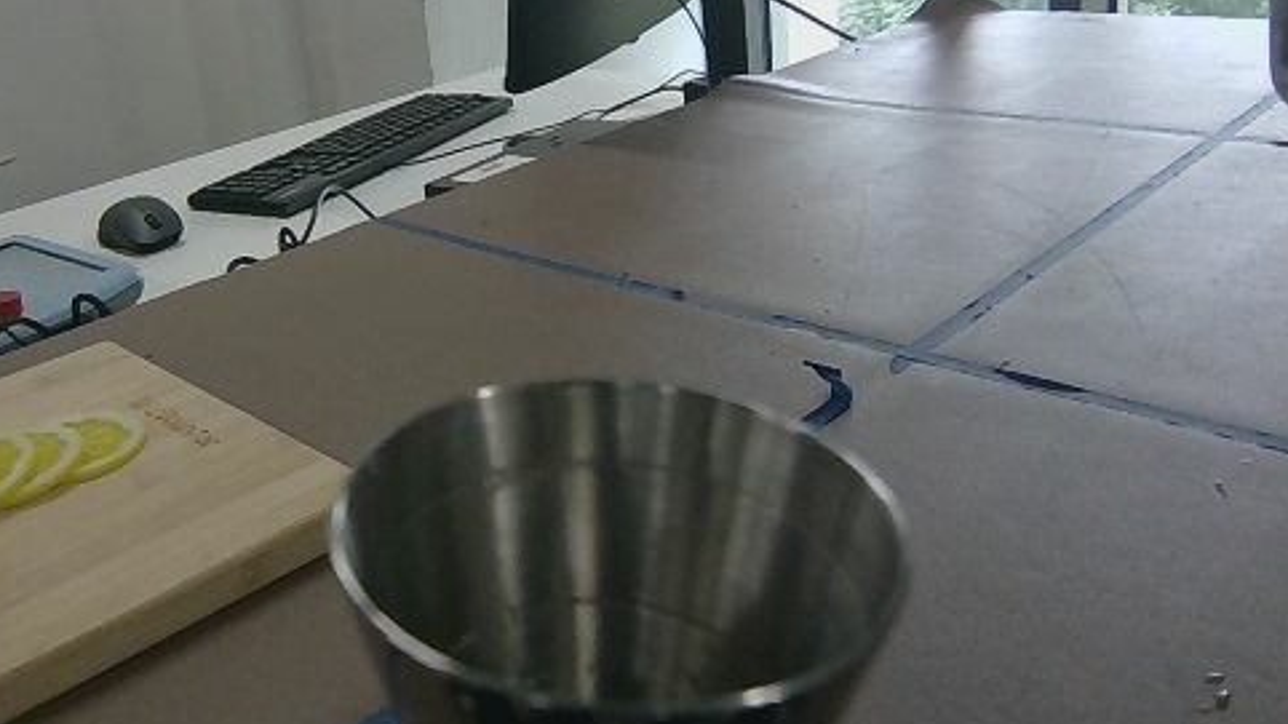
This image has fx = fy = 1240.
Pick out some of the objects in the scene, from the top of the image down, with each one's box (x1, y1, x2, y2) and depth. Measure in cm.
- black keyboard: [187, 94, 510, 216]; 129.1 cm
- black computer mouse: [96, 195, 182, 254]; 118.4 cm
- yellow lemon slice: [64, 411, 147, 484]; 52.4 cm
- yellow lemon slice: [3, 425, 83, 505]; 51.0 cm

